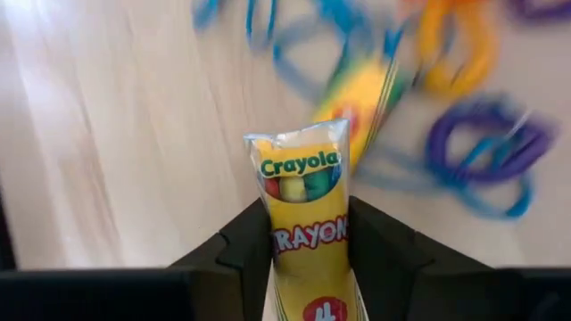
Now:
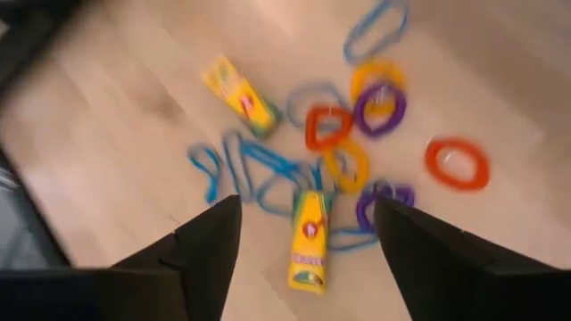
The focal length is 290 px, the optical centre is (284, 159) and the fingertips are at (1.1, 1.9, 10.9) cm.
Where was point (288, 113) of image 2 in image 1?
out of view
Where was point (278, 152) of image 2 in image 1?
out of view
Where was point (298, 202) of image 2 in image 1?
[342, 76]
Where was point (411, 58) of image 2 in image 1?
out of view
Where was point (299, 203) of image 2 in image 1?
[343, 78]
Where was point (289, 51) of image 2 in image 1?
out of view
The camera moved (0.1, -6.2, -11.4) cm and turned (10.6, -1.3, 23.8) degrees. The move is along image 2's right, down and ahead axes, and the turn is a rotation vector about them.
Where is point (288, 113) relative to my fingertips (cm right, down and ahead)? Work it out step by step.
In image 1: out of view, so can't triangulate
Depth by eye: about 30.9 cm
Right of the camera = (x - centre x) * depth / focal length = (288 - 284) * 30.9 / 290 = 0.4 cm
Down from the camera = (y - centre y) * depth / focal length = (113 - 159) * 30.9 / 290 = -4.9 cm
Offset = (right, down, depth) - fingertips = (0.4, -4.9, 30.9) - (1.1, 1.9, 10.9) = (-0.7, -6.8, 20.0) cm
Between the fingers? no
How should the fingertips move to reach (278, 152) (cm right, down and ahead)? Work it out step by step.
In image 1: out of view, so can't triangulate
Depth by eye: about 30.7 cm
Right of the camera = (x - centre x) * depth / focal length = (278 - 284) * 30.7 / 290 = -0.6 cm
Down from the camera = (y - centre y) * depth / focal length = (152 - 159) * 30.7 / 290 = -0.7 cm
Offset = (right, down, depth) - fingertips = (-0.6, -0.7, 30.7) - (1.1, 1.9, 10.9) = (-1.7, -2.6, 19.8) cm
Between the fingers? no
